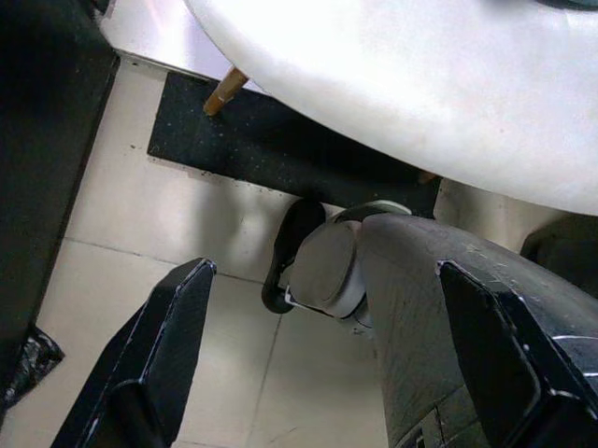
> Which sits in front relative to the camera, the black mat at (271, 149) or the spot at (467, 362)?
The spot at (467, 362)
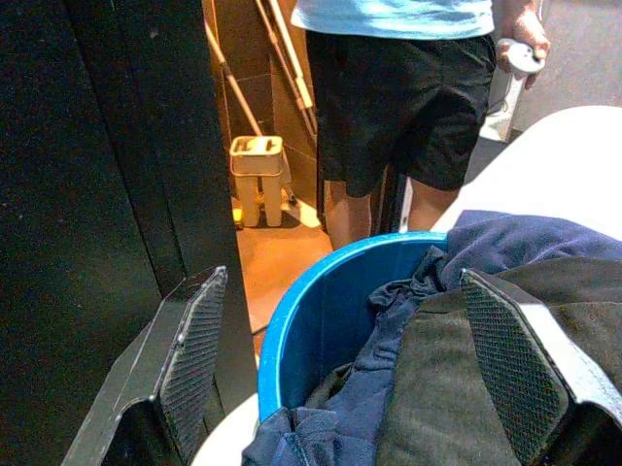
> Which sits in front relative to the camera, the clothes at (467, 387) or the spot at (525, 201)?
The clothes at (467, 387)
